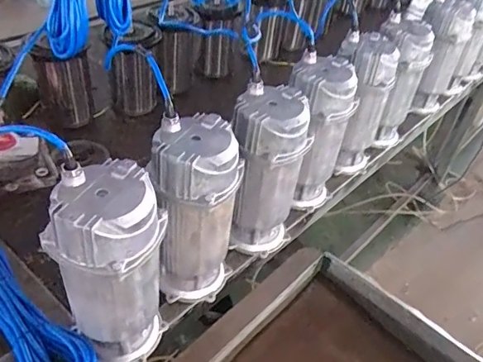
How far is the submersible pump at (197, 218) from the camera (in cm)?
72.6
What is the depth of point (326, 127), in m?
0.876
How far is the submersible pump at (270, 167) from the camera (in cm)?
82.0
